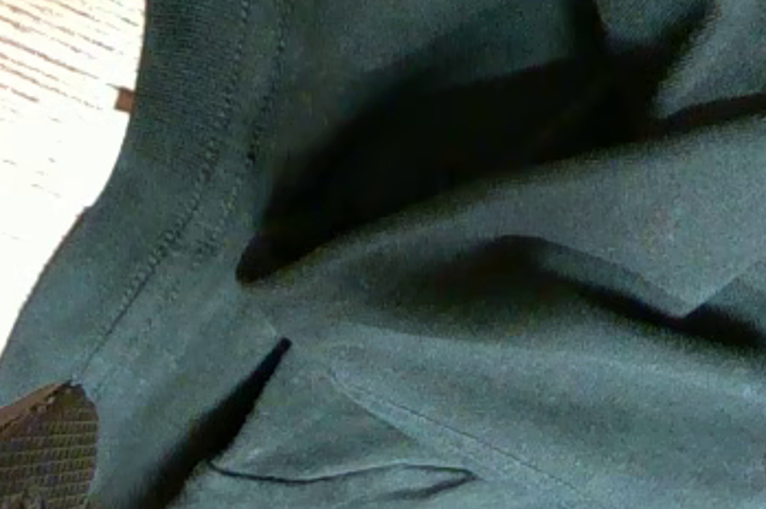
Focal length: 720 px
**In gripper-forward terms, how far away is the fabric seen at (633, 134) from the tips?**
about 2.6 inches

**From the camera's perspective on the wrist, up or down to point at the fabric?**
up

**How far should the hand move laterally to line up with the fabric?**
1.6 inches right

